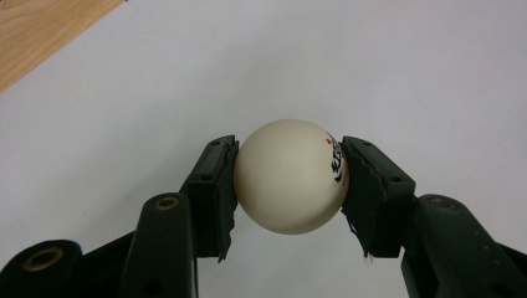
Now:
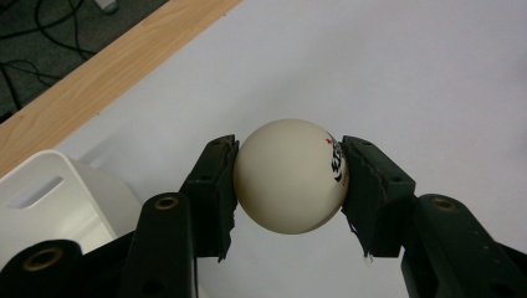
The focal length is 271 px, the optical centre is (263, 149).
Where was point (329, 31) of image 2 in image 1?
[288, 32]
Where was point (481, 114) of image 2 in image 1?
[500, 169]
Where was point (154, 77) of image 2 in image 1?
[7, 102]
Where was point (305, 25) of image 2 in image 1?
[251, 21]
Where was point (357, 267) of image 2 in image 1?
out of view
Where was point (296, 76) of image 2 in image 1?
[235, 104]
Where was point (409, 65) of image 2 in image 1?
[402, 89]
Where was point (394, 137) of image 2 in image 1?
hidden
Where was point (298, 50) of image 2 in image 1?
[240, 61]
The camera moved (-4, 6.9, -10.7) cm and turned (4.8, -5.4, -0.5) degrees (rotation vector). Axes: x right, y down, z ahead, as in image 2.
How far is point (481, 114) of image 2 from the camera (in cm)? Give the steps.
Same point in image 1: (500, 169)
Lens distortion: small
Without the rotation = (500, 169) rotated by (-4.8, 5.4, 0.5) degrees = (552, 197)
Shift in y = 197 - 114 = 83 px
Pixels from centre = 197 - 149 = 48 px
Depth = (focal length * move down - pixels from centre * move ahead) / shift = (271 * 6.9 - 48 * (-10.7)) / 83 = (1869.9 - (-513.6)) / 83 = 2383.5 / 83 = 28.7 cm
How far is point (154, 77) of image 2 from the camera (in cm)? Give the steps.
Same point in image 1: (7, 102)
Lens distortion: small
Without the rotation = (7, 102) rotated by (-4.8, 5.4, 0.5) degrees = (54, 126)
Shift in x = 54 - 154 = -100 px
Pixels from centre = 54 - 263 = -209 px
Depth = (focal length * move right - pixels from centre * move ahead) / shift = (271 * (-4) - (-209) * (-10.7)) / (-100) = (-1084 - 2236.3) / (-100) = -3320.3 / (-100) = 33.2 cm
